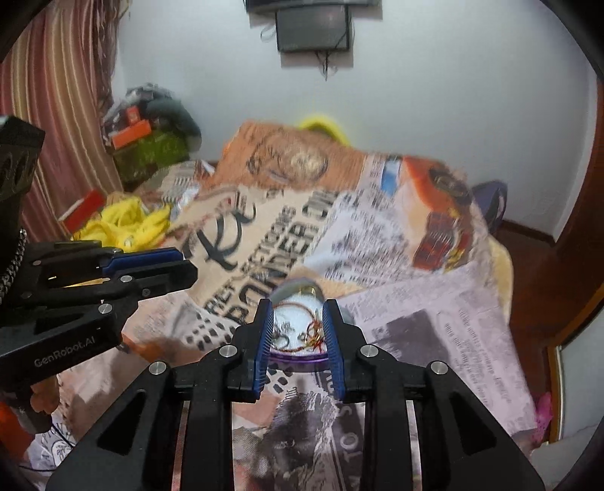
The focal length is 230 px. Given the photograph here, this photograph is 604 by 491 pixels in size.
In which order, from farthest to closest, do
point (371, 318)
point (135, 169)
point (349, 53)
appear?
point (135, 169) > point (349, 53) > point (371, 318)

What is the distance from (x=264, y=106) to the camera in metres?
1.26

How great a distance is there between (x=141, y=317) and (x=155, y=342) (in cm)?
3.8

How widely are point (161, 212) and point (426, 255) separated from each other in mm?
684

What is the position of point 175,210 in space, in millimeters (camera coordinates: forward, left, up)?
(655, 370, 122)

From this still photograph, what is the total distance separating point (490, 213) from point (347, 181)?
1031mm

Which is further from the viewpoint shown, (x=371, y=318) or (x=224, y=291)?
(x=224, y=291)

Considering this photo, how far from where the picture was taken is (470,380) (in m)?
0.16

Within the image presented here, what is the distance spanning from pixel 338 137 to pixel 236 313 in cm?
130.4

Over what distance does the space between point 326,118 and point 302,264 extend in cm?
122.7

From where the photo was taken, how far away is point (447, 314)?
225 mm

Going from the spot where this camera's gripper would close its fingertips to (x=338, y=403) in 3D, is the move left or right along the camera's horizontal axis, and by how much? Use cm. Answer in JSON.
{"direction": "right", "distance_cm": 3.8}

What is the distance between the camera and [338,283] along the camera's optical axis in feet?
0.95

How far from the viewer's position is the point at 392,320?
0.769 ft

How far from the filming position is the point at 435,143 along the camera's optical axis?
3.562 feet

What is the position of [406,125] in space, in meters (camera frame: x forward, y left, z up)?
(1.088, -0.641, 0.708)

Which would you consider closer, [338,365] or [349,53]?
[338,365]

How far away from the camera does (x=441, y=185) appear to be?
0.53m

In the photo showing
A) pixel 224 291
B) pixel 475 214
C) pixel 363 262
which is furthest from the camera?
pixel 475 214

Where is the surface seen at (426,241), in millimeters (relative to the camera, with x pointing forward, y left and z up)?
(336, -215, 14)

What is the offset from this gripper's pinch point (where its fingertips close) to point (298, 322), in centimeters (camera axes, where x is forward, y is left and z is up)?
(9.6, -0.3, -3.6)

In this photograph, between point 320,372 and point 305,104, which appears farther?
point 305,104

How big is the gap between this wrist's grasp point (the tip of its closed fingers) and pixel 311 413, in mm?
113

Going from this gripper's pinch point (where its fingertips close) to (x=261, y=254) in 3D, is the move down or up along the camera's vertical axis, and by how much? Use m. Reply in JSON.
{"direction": "up", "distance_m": 0.030}

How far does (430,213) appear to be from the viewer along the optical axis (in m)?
0.46

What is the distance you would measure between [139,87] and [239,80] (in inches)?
30.49

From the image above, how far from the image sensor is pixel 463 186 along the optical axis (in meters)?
0.52
